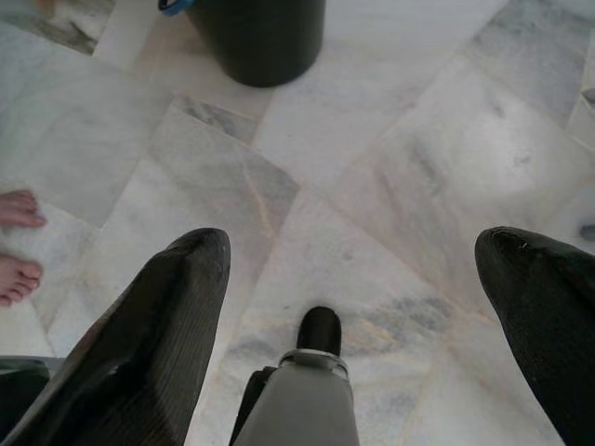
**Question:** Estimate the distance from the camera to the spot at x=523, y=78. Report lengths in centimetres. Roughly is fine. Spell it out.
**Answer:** Seventy centimetres

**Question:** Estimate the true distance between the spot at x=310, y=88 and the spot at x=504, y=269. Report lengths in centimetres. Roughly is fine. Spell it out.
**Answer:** Seventy centimetres

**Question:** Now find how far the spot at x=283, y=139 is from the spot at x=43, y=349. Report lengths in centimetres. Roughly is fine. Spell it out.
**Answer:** Fifty-nine centimetres

